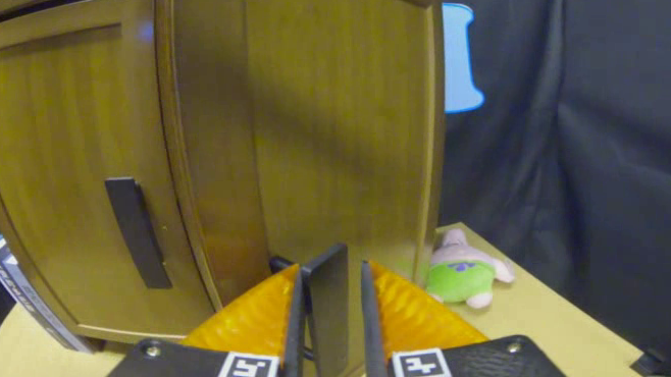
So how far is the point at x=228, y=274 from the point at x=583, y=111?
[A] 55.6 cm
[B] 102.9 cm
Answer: B
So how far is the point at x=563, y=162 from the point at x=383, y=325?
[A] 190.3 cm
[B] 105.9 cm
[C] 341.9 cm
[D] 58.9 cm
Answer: B
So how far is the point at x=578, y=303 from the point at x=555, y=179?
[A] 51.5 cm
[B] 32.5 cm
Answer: A
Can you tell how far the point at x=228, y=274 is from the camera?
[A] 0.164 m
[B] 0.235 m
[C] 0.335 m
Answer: A
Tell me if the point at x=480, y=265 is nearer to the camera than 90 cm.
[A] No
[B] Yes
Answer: B
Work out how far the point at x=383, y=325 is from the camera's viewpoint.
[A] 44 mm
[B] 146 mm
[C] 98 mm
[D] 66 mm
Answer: C
